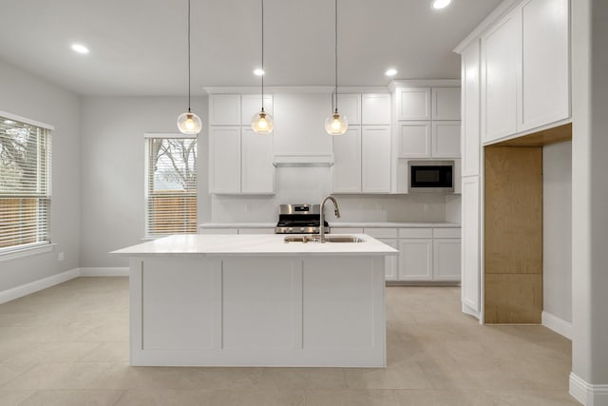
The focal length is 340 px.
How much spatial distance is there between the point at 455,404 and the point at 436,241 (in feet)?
9.53

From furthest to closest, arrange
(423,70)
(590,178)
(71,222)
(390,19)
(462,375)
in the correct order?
(71,222) > (423,70) > (390,19) > (462,375) > (590,178)

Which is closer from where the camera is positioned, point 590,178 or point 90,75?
point 590,178

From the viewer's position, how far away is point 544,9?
251 cm

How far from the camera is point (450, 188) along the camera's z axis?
16.0ft

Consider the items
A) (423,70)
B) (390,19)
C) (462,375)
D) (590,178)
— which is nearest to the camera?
(590,178)

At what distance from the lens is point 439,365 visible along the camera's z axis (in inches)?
99.2

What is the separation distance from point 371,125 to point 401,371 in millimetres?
3490

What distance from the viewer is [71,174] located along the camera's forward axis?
5.24m

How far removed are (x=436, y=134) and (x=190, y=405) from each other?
4.33 m

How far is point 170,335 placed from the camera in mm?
2484

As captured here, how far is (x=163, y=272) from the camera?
248 cm

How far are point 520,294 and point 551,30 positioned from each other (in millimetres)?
2317

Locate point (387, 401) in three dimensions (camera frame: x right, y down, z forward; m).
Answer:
(0.50, 1.20, 2.07)

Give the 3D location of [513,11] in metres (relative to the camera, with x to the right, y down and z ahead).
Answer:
(1.75, -1.59, 2.86)

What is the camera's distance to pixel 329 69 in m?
4.31

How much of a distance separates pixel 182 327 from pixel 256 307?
1.80 ft

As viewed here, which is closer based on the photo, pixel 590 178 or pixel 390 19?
pixel 590 178

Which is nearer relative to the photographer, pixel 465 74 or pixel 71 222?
pixel 465 74

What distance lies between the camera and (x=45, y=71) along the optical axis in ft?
14.4

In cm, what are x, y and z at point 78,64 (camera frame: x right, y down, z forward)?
(-273, -168, 415)

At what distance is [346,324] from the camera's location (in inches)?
97.0

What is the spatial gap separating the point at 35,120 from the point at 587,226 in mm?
5888
